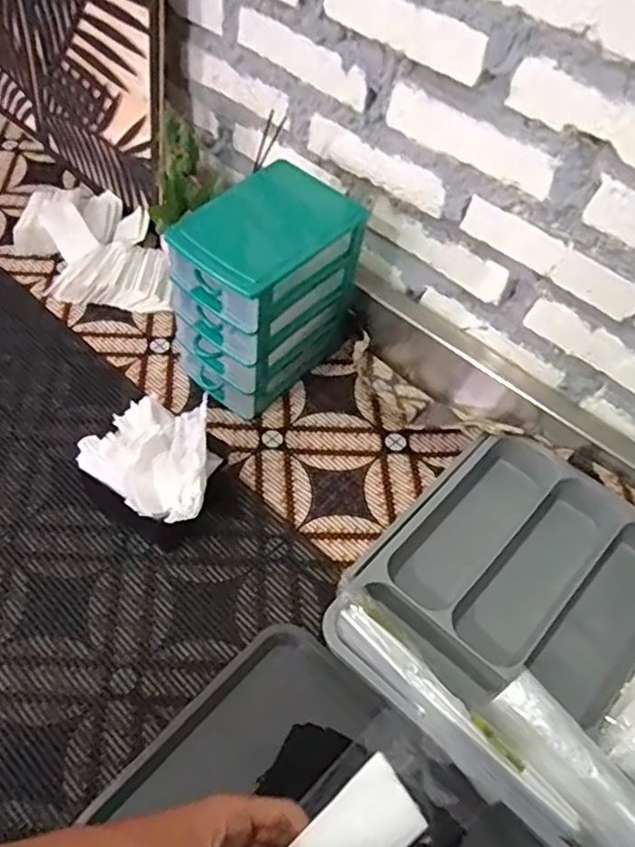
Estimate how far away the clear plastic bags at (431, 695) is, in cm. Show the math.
Edge pixels: (343, 590), (567, 837)
Physical span ≈ 29.0 cm
Span in the image = √((567 - 343)² + (837 - 590)²) = 333 px
Focal length ≈ 630 px
Distance from the camera = focal length · physical span / span in the image = 630 · 29.0 / 333 = 54.9 cm
